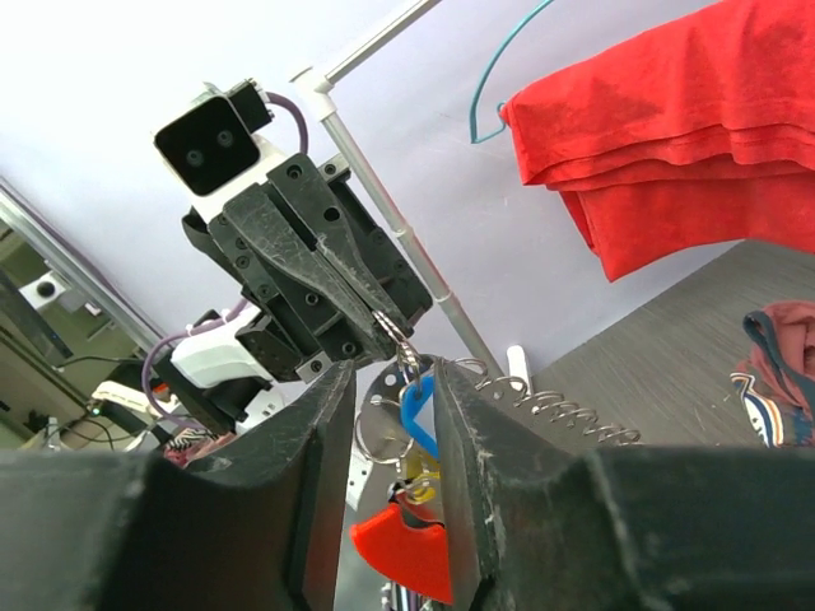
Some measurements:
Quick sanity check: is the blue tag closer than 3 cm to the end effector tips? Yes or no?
yes
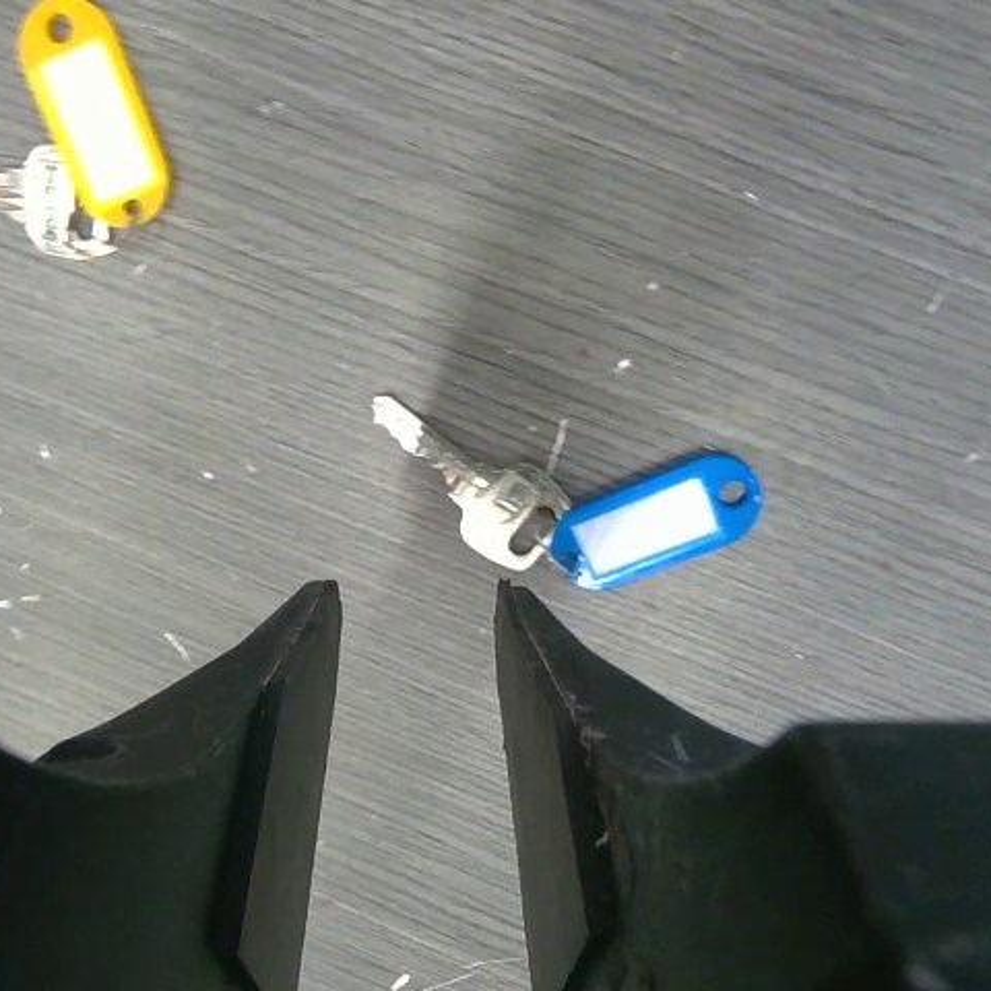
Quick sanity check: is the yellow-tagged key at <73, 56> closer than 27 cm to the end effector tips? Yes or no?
yes
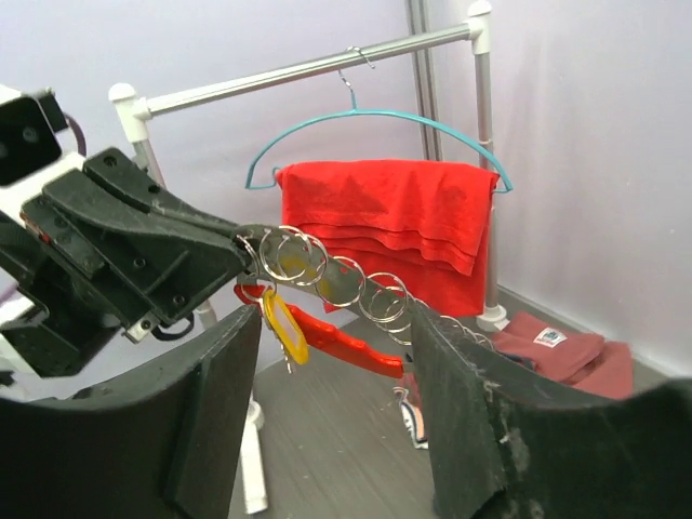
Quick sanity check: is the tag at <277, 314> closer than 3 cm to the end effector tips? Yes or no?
no
